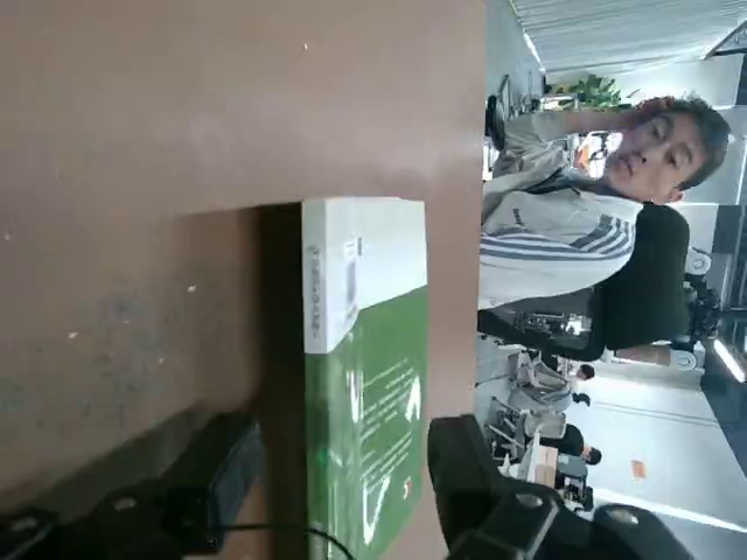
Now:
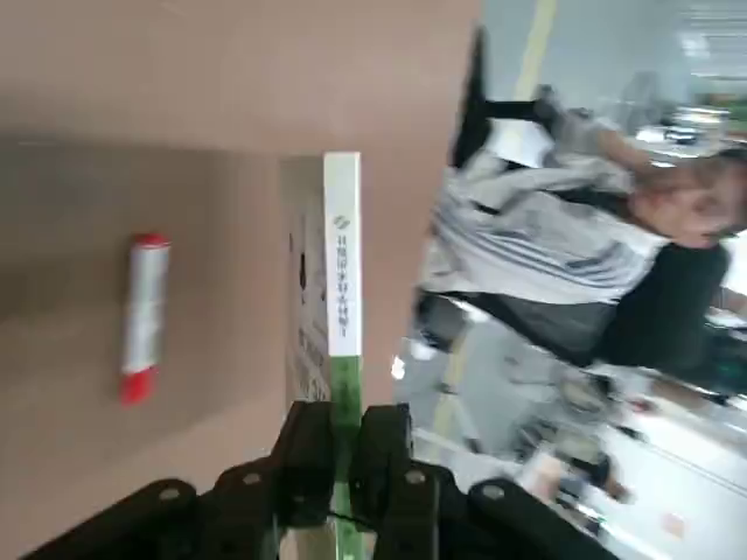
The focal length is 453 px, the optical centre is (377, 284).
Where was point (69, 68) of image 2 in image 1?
[235, 159]
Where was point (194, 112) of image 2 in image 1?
[339, 189]
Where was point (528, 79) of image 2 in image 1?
hidden
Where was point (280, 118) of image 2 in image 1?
[396, 176]
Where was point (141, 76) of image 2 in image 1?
[297, 153]
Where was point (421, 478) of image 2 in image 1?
on the gripper
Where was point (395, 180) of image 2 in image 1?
[462, 220]
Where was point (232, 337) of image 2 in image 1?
hidden
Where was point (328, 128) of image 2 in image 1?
[424, 178]
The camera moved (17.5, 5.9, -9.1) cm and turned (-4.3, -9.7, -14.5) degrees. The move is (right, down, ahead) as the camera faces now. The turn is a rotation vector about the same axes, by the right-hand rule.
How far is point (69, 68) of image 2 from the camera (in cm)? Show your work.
Match in image 1: (235, 159)
Lens distortion: small
With the camera's turn undone = (235, 159) rotated by (4.3, 9.7, 14.5) degrees = (352, 104)
Parallax in x = 352 - 69 = 283 px
Pixels from centre = 352 - 377 = -25 px
Depth = (focal length × move right - pixels from centre × move ahead) / parallax = (453 × 17.5 - (-25) × (-9.1)) / 283 = (7927.5 - 227.5) / 283 = 7700 / 283 = 27.2 cm
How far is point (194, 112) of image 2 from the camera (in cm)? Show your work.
Match in image 1: (339, 189)
Lens distortion: small
With the camera's turn undone = (339, 189) rotated by (4.3, 9.7, 14.5) degrees = (445, 156)
Parallax in x = 445 - 194 = 251 px
Pixels from centre = 445 - 377 = 68 px
Depth = (focal length × move right - pixels from centre × move ahead) / parallax = (453 × 17.5 - 68 × (-9.1)) / 251 = (7927.5 - (-618.8)) / 251 = 8546.3 / 251 = 34.0 cm
